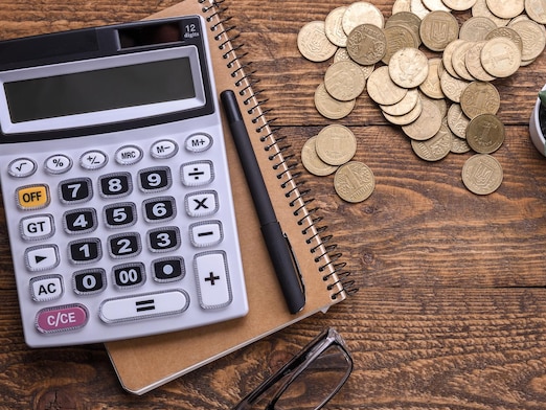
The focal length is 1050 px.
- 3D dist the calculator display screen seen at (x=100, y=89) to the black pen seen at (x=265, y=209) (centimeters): 12
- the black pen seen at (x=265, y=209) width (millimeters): 9
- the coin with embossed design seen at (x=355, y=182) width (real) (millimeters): 25
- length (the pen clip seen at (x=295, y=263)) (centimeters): 4
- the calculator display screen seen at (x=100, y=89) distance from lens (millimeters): 601
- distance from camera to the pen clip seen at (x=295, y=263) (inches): 24
